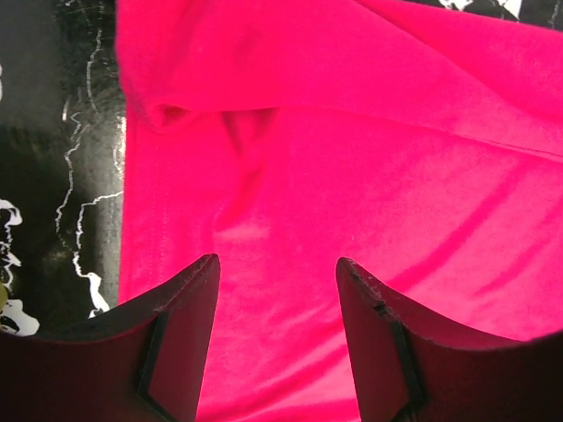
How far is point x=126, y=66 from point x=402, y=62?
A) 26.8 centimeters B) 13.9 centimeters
B) 13.9 centimeters
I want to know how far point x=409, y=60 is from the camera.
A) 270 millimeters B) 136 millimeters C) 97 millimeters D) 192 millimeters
D) 192 millimeters
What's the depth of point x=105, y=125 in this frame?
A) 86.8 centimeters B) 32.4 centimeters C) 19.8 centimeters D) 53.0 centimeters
C) 19.8 centimeters
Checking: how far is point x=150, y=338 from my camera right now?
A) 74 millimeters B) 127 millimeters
A) 74 millimeters
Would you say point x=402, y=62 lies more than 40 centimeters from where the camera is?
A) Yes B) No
B) No
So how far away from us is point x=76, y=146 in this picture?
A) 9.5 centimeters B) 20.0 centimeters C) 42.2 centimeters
B) 20.0 centimeters
